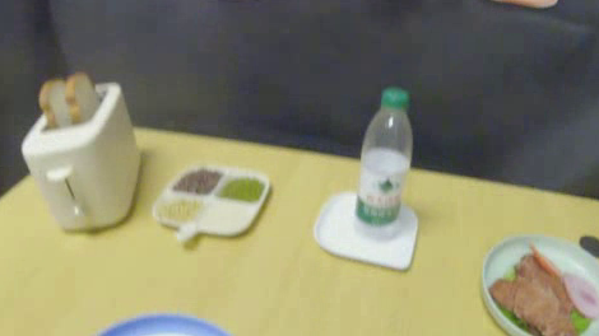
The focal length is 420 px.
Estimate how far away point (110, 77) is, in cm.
80.6
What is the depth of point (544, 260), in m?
0.485
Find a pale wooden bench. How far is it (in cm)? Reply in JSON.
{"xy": [295, 313], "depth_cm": 45.9}
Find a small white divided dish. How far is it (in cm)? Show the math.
Location: (212, 200)
Endpoints: (154, 208), (268, 195)
Span in pixels = sqrt((268 - 154)**2 + (208 - 195)**2) = 115 px
True span ~ 17.2 cm
Distance = focal length * true span / span in pixels = 420 * 17.2 / 115 = 62.8 cm
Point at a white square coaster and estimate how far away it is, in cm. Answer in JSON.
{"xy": [368, 233], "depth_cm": 55.2}
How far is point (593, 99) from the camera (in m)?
0.577
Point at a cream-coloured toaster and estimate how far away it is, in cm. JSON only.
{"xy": [84, 167], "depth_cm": 48.0}
